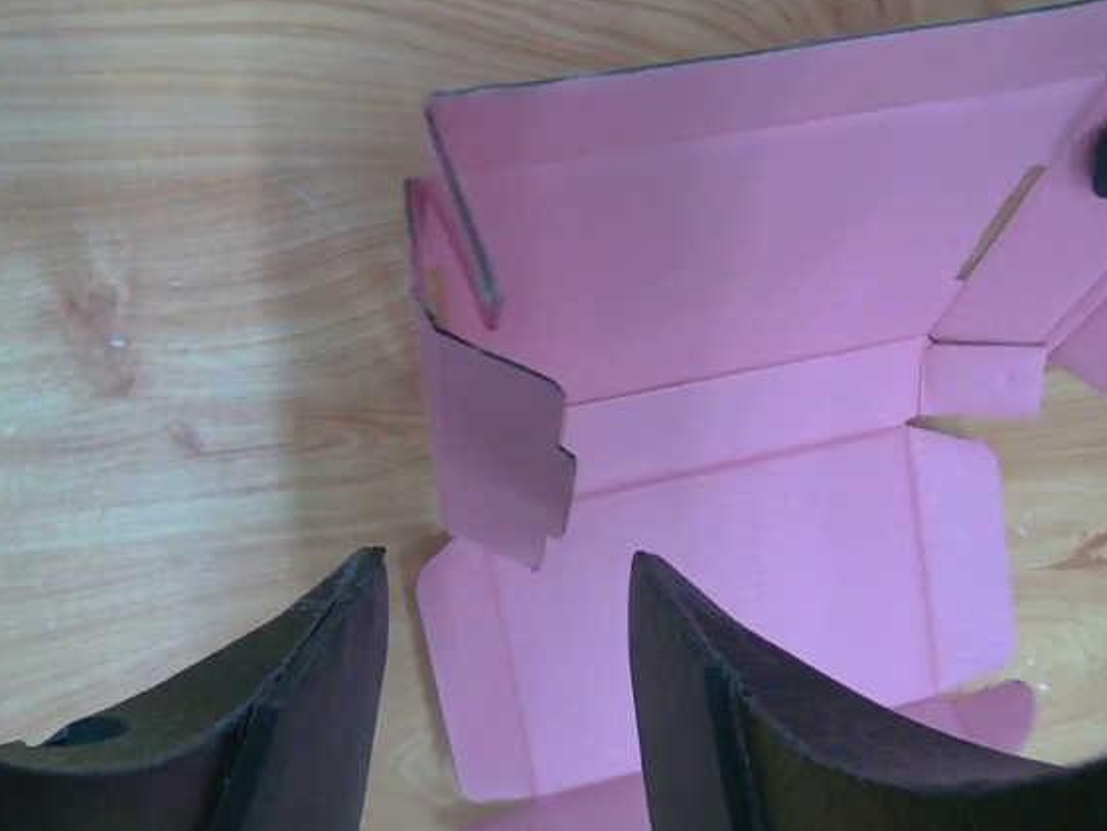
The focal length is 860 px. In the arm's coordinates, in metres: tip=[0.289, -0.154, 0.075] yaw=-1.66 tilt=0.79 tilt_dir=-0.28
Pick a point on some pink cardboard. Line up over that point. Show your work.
Pink cardboard: pixel (768, 251)
Going straight down, the gripper lands at: (457, 506)
Offset right in the picture ≈ 0.056 m
Offset up in the picture ≈ 0.059 m
Picture right, in the arm's axes = (cos(yaw), sin(yaw)) = (cos(-1.66), sin(-1.66)) = (-0.089, -0.996)
Picture up, in the arm's axes = (-sin(yaw), cos(yaw)) = (0.996, -0.089)
Move = offset right × picture right + offset up × picture up = 0.056 × (-0.089, -0.996) + 0.059 × (0.996, -0.089) = (0.054, -0.061) m
New position = tip + move = (0.289, -0.154) + (0.054, -0.061) = (0.343, -0.215) m
Length of the move = √(0.054² + (-0.061)²) = 0.081 m
Lined up to begin with (within 0.02 m)? 0.081 ≥ 0.02, so no
